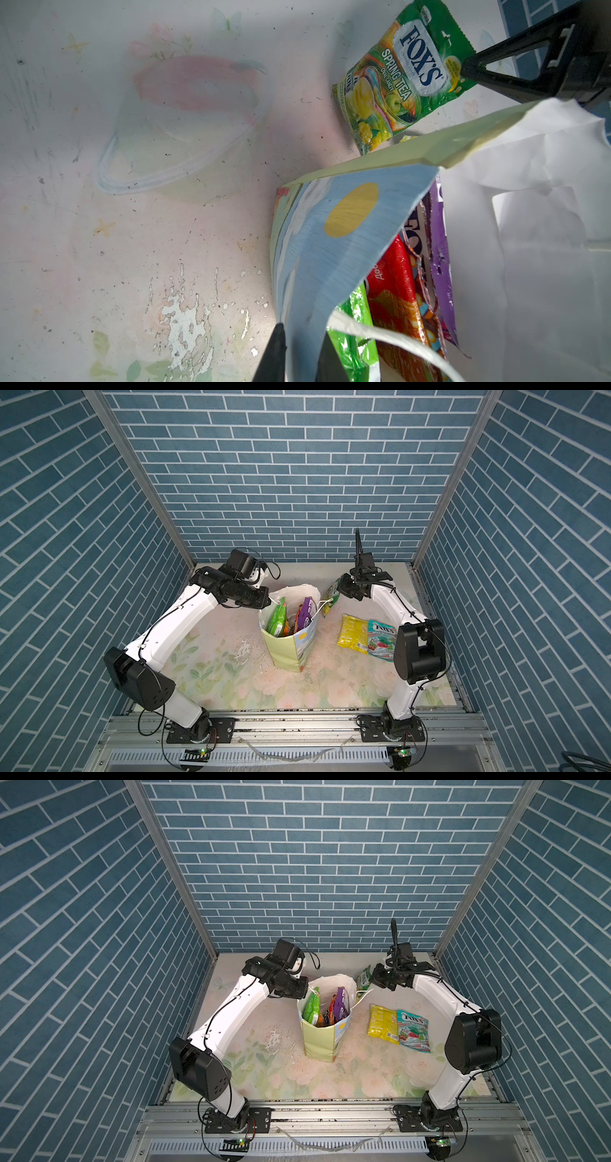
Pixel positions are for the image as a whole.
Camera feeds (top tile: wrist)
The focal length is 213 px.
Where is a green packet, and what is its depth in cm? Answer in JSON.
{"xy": [397, 82], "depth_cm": 25.7}
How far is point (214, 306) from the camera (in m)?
0.305
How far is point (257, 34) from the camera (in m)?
0.328
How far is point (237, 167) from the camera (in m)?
0.316
